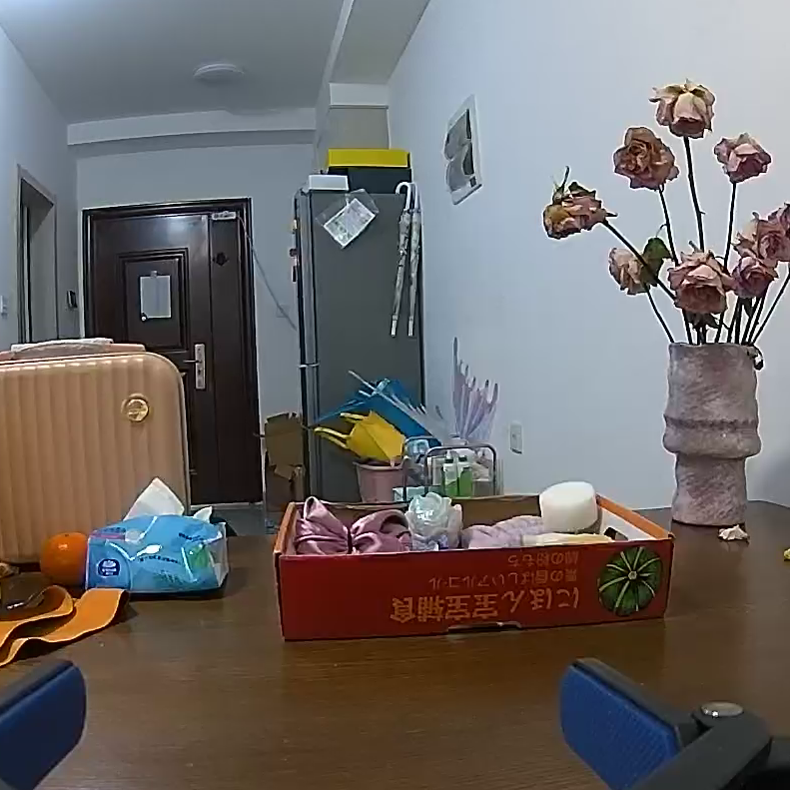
Can the camera see the round sponge right now?
Answer:
Yes
Locate a cardboard box and estimate the distance from the camera (centimeters).
Answer:
(474,601), 56.8 centimeters
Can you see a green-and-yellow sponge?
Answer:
No
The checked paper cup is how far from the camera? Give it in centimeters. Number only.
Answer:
Checked paper cup not found
Where in the image can you see a vase?
Answer:
(711,431)
Give me the depth of the table located at (350,746). Give it in centimeters. Number only.
Answer:
40.7
